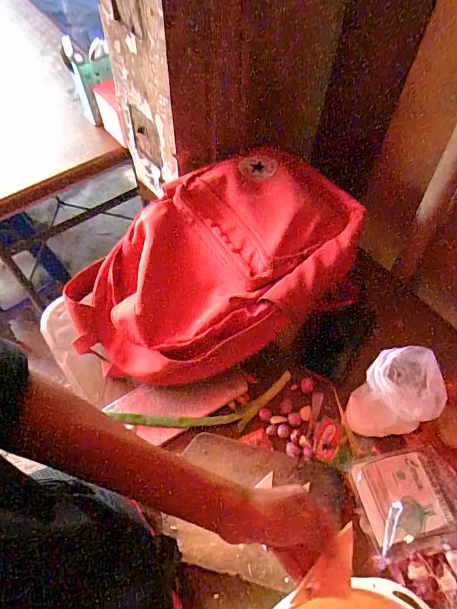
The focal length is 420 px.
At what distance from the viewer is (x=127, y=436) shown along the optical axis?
1.182ft

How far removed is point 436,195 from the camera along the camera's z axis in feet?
2.228

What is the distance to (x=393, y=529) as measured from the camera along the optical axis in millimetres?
560

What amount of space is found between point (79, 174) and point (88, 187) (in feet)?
3.042

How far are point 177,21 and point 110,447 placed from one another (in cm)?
58.2

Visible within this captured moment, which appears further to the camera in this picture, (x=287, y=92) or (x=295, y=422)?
(x=287, y=92)

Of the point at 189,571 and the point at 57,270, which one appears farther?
the point at 57,270

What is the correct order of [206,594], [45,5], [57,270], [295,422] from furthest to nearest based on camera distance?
[45,5] > [57,270] > [295,422] > [206,594]

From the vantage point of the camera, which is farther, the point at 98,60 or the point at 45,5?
the point at 45,5

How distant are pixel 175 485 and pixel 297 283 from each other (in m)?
0.352

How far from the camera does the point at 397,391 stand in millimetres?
554

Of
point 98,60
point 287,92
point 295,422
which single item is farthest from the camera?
point 98,60

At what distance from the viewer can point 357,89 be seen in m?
0.773

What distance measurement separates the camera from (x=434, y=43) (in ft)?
2.167

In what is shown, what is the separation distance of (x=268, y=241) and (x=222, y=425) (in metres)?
0.298

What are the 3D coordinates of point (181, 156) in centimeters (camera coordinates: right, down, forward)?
(-9.2, -28.8, 81.4)

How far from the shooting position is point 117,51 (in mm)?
740

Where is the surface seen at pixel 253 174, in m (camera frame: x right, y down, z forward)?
(0.044, -0.231, 0.740)

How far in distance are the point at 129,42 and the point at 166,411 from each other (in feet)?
1.977

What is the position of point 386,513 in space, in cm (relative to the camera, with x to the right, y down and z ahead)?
(21.6, 28.6, 57.2)

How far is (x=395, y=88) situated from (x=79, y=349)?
2.376 ft

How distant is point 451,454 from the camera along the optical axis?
24.14 inches

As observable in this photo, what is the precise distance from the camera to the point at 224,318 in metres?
0.615
